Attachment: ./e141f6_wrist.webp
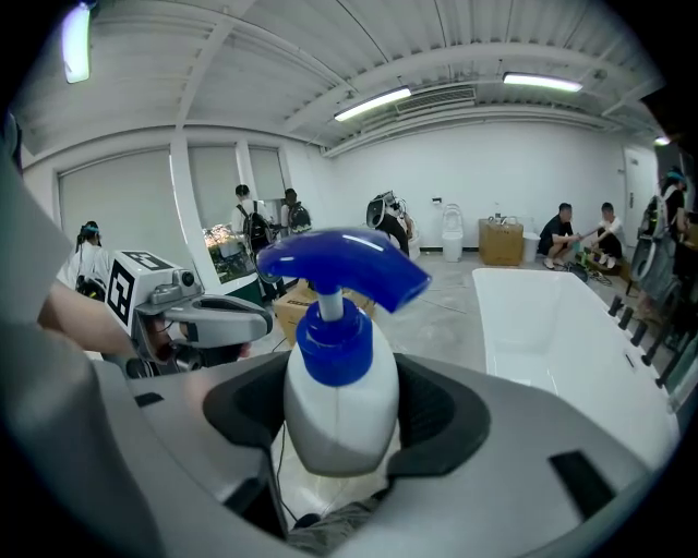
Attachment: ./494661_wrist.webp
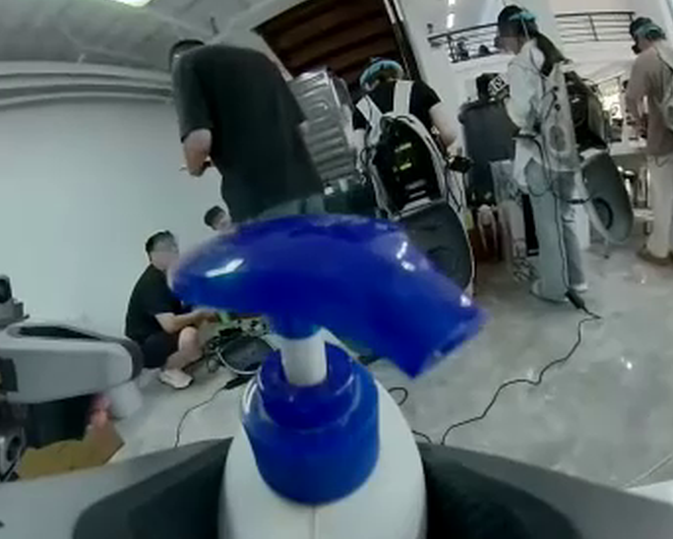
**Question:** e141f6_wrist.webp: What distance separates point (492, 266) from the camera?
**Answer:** 213 cm.

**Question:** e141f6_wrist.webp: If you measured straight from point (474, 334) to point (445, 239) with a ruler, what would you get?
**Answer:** 190 cm.

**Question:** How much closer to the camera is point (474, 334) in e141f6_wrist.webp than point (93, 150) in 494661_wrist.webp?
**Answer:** 114 cm.

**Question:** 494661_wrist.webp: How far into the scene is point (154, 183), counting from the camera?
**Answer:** 289 cm.

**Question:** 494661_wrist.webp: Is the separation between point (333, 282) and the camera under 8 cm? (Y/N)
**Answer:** Y.

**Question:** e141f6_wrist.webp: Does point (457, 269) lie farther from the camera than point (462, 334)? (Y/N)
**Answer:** Y.

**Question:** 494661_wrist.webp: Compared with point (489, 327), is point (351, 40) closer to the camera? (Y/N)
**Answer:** N.

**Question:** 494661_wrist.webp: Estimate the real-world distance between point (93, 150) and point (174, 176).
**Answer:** 98 cm.

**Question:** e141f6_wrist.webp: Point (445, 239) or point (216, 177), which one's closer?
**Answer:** Point (216, 177).

